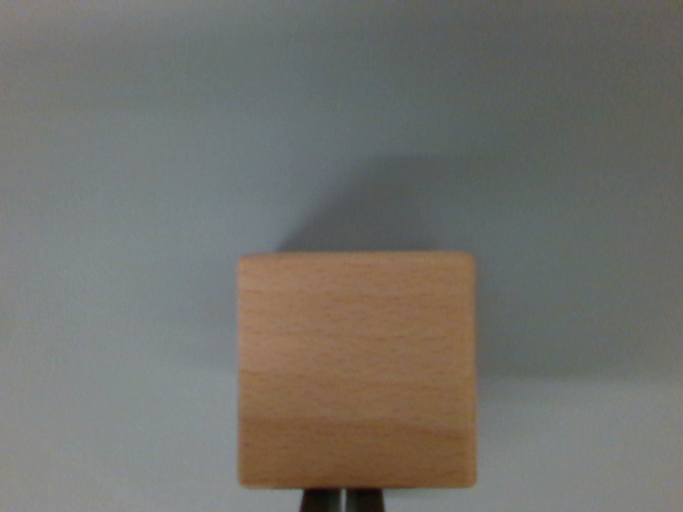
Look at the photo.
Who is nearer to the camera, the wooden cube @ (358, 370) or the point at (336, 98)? The wooden cube @ (358, 370) is closer to the camera.
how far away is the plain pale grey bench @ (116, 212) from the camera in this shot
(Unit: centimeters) Depth: 15.7cm.
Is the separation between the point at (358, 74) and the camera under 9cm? no
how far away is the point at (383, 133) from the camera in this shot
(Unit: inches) The camera is 6.1in from the point at (383, 133).
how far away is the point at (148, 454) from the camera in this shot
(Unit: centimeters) Around 16.0cm.
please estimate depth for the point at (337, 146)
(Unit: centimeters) 15.6cm.
